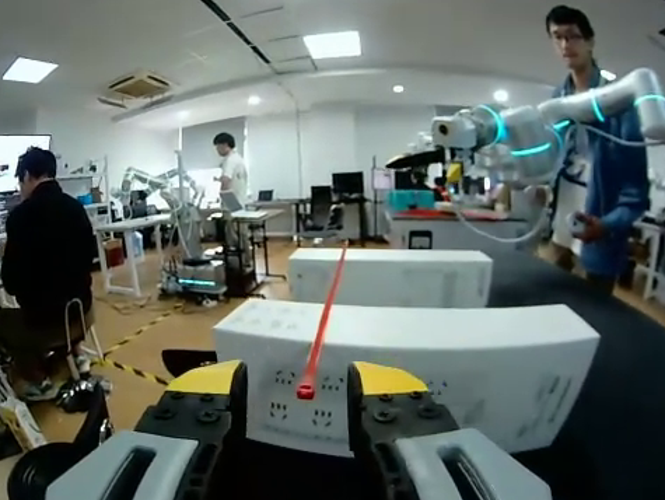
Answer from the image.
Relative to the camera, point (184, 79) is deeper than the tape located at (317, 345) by 3.00m.
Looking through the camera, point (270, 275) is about 3.21m away.
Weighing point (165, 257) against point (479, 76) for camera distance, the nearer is point (479, 76).
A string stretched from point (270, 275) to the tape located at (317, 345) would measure 3.12m.
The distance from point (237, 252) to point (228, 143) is 1.40m.
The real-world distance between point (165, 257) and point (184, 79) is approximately 2.68m.
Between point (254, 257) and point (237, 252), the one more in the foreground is point (237, 252).
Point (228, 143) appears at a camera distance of 3.10m.
